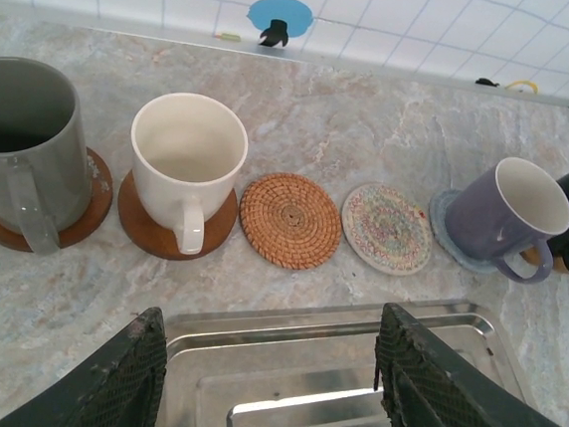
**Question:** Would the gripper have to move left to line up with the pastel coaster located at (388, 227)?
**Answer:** no

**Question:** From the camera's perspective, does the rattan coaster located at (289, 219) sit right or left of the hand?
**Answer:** right

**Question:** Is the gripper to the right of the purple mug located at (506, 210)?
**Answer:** no

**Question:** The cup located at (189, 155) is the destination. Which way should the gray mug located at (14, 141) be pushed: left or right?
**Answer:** right

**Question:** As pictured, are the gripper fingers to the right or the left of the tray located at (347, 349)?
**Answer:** left

